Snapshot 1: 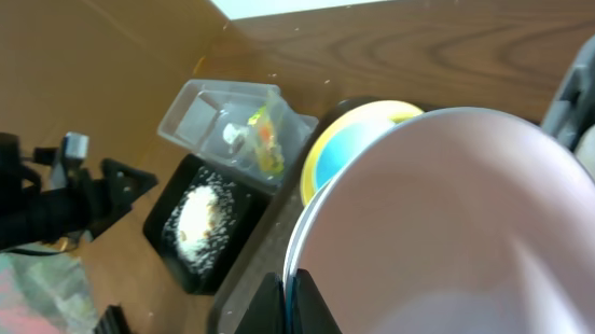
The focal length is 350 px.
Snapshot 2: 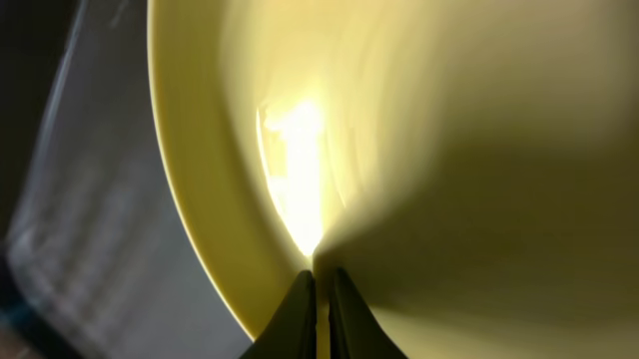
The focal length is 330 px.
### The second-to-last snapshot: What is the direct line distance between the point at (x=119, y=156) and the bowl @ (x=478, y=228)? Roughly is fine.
985 millimeters.

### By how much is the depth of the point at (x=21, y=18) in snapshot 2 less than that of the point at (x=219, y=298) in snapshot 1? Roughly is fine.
396 millimeters.

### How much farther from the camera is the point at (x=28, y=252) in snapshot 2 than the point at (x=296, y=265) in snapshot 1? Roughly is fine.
53 millimeters.

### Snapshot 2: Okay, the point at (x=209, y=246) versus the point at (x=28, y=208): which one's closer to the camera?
The point at (x=209, y=246).

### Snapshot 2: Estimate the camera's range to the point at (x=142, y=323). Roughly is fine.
139 millimeters.

